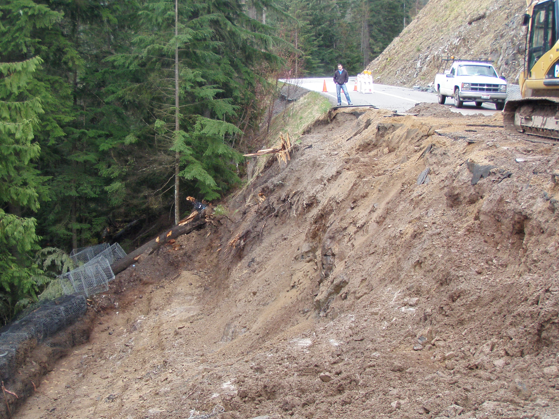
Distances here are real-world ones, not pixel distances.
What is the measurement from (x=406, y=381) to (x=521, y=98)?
6.85m

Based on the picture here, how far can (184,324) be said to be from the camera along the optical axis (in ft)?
36.3

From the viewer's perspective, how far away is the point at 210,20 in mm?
18508

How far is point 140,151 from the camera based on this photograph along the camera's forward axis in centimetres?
1648

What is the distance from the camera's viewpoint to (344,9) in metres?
61.8

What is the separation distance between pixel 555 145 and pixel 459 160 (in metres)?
1.43

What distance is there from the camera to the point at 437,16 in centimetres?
4188

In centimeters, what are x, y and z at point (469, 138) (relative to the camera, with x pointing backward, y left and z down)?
(-878, -316, -119)

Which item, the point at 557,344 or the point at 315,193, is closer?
the point at 557,344

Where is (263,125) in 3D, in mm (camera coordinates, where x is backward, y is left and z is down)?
(-22055, 728, -3633)

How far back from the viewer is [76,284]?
13.3 meters

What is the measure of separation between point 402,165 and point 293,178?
414cm

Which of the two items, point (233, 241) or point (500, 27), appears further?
point (500, 27)

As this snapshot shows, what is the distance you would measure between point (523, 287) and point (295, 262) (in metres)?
5.15

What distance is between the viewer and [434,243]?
6.62 m

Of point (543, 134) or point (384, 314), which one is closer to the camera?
point (384, 314)

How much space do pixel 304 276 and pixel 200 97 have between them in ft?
31.0

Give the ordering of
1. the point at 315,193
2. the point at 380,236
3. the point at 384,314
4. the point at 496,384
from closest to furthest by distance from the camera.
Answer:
the point at 496,384, the point at 384,314, the point at 380,236, the point at 315,193

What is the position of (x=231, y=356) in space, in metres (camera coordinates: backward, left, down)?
(-8.04, 0.77, 2.34)

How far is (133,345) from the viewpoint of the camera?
1083 centimetres

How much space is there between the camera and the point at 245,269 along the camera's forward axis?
11.5 m

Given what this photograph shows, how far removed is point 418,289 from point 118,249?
11975mm

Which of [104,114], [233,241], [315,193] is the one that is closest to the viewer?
[315,193]
